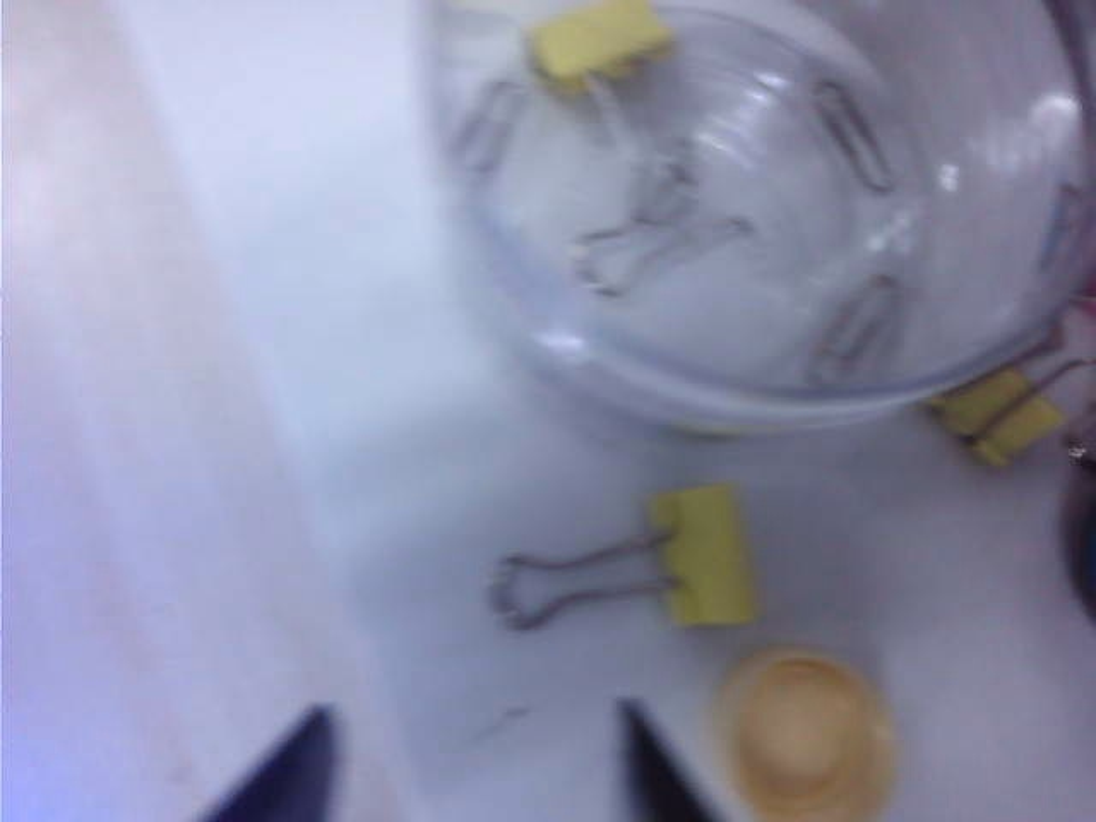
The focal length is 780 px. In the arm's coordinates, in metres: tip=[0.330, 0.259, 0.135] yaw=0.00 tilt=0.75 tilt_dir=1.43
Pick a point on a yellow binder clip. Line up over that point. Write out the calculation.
Yellow binder clip: at (697, 535)
Spot straight below the gripper: (475, 654)
Offset right in the picture ≈ 0.041 m
Offset up in the picture ≈ 0.023 m
Picture right, in the arm's axes = (cos(yaw), sin(yaw)) = (cos(0.00), sin(0.00)) = (1.000, 0.000)
Picture up, in the arm's axes = (-sin(yaw), cos(yaw)) = (0.000, 1.000)
Move = offset right × picture right + offset up × picture up = 0.041 × (1.000, 0.000) + 0.023 × (0.000, 1.000) = (0.041, 0.023) m
Goal = tip + move = (0.330, 0.259) + (0.041, 0.023) = (0.371, 0.282) m
Length of the move = √(0.041² + 0.023²) = 0.047 m
Lined up to begin with (within 0.02 m)? 0.047 ≥ 0.02, so no
